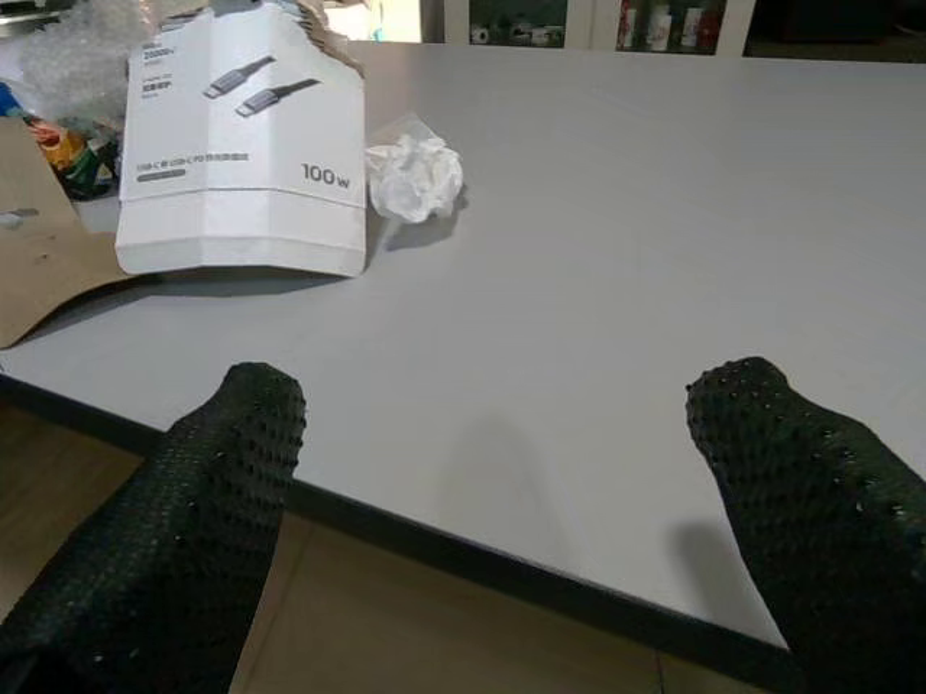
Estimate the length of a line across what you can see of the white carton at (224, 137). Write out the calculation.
Physical span ≈ 9.3 cm
Edge pixels: (126, 136), (363, 139)
Apparent span = √((363 - 126)² + (139 - 136)²) = 237 px
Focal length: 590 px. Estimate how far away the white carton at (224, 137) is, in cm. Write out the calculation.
Distance from the camera = focal length · physical span / apparent span = 590 · 9.3 / 237 = 23.2 cm
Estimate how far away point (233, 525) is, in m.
0.07
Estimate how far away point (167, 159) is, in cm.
22.7
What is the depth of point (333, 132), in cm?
24.2
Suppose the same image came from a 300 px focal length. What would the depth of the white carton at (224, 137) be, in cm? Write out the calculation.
Distance from the camera = focal length · physical span / apparent span = 300 · 9.3 / 237 = 11.8 cm
